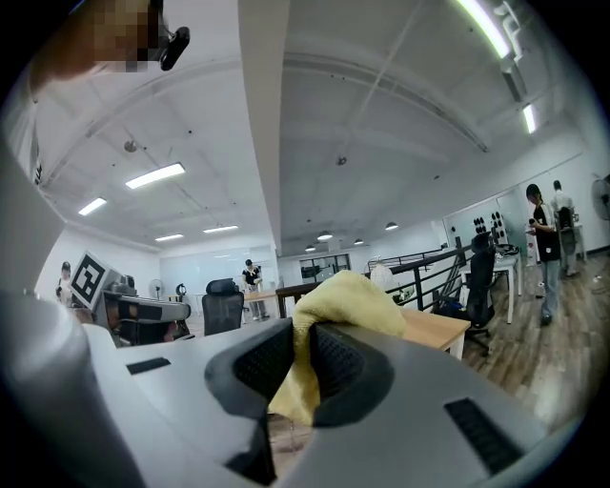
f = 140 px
how far away is the point at 196,210 from the camera in this shot
(in m) Just the number. 4.11
Guess how far the point at 355,260 is from the lens. (in m) Just the number. 7.51
how much further is the point at 193,225 than the point at 212,304 from the cam
(in m) Just the number. 3.39
Could you check which is nearer to the camera, the point at 186,229 or the point at 383,207? point at 186,229
In this picture, how far from the camera is the point at 207,152 (m)? Just the number. 2.22
